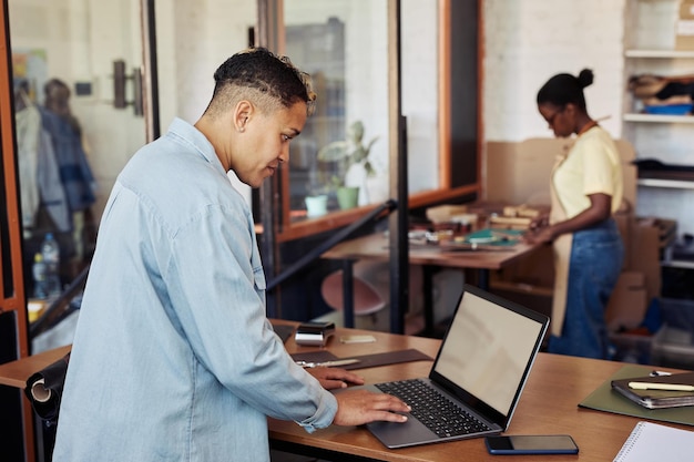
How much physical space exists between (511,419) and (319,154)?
255 centimetres

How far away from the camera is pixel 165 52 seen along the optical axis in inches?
218

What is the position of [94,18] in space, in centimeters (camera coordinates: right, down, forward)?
(-169, -142, 603)

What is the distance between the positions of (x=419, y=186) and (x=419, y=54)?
852 millimetres

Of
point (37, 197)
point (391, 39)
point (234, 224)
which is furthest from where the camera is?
point (37, 197)

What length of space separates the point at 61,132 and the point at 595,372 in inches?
180

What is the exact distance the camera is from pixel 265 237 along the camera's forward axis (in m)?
4.12

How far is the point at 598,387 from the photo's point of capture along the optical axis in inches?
85.7

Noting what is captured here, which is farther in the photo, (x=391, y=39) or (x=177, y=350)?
(x=391, y=39)

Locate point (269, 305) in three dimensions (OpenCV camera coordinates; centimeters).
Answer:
(-35, 34, 414)

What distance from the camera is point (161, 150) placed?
1676 mm

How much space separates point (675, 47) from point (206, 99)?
295cm

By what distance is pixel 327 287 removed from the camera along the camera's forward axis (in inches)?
168

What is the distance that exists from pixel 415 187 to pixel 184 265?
4131mm

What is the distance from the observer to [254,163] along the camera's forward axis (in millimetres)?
1763

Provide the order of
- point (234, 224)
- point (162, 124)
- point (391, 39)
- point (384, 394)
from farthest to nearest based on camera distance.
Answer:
point (162, 124)
point (391, 39)
point (384, 394)
point (234, 224)

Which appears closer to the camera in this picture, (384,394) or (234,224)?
(234,224)

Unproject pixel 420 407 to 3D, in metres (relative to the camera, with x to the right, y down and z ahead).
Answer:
(0.17, 0.40, 2.05)

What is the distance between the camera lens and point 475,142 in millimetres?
6336

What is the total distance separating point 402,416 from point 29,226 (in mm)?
4283

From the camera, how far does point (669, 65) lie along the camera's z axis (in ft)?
19.4

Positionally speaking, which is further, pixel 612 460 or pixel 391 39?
pixel 391 39

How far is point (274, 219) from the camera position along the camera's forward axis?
412 centimetres
